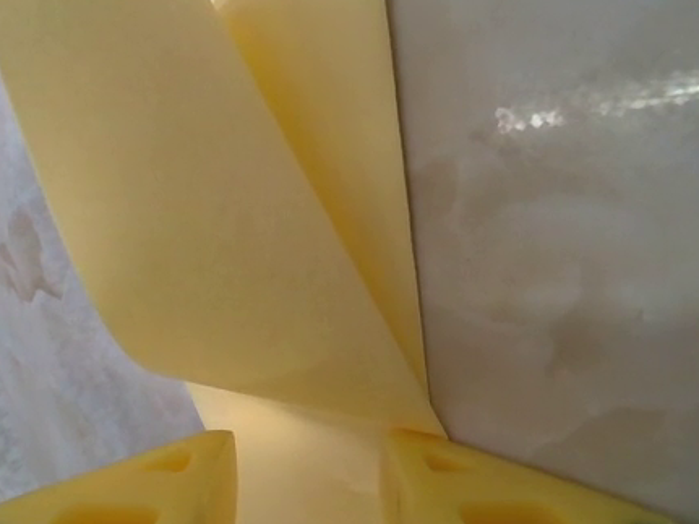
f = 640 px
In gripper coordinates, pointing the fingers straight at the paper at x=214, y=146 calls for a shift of 1.2 centimeters left and 4.6 centimeters up.
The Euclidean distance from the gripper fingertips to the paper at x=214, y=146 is 4.8 centimeters.
